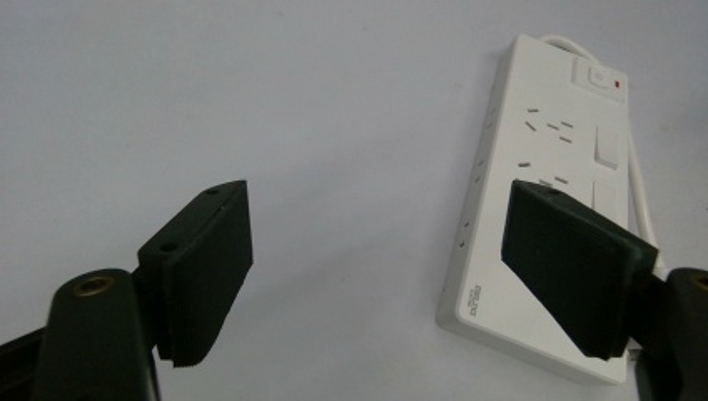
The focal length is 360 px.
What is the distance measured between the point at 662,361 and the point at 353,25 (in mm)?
271

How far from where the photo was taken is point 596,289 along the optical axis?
0.08 meters

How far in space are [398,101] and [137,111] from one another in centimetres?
16.5

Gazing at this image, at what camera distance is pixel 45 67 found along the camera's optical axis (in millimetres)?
220

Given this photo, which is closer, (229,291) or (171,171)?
(229,291)

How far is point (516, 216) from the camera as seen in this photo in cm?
9.9

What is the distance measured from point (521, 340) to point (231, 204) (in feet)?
0.49

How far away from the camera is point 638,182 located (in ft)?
0.74

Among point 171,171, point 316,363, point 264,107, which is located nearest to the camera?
point 316,363

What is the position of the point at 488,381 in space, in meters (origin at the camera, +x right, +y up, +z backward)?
(0.068, -0.092, -0.183)

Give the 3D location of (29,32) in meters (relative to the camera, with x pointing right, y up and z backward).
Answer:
(-0.206, 0.107, -0.229)

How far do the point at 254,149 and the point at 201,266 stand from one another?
0.501 ft

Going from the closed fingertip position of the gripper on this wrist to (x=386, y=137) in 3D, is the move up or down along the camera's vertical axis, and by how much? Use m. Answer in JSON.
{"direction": "up", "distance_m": 0.043}

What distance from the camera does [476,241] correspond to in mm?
188

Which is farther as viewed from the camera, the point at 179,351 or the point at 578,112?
the point at 578,112

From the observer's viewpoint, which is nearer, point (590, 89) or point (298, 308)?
point (298, 308)

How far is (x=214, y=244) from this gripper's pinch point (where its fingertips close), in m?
0.05

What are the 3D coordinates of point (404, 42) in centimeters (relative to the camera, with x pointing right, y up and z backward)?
(3.9, 12.1, -27.5)

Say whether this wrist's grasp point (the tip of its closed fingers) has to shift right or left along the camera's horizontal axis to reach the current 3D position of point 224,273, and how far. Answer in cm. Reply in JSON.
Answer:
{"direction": "left", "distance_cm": 4.1}

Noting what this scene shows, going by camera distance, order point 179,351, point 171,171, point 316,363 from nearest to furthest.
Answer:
point 179,351, point 316,363, point 171,171

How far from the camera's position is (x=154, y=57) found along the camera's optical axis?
23.5cm

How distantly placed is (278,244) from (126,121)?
0.12 meters

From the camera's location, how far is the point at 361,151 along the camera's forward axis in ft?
0.75

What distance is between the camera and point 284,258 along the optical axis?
194 millimetres

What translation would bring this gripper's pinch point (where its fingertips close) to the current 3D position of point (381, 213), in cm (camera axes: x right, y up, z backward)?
(0.6, -0.5, -10.2)

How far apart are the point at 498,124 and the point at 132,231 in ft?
0.72

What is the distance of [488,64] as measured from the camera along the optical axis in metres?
0.28
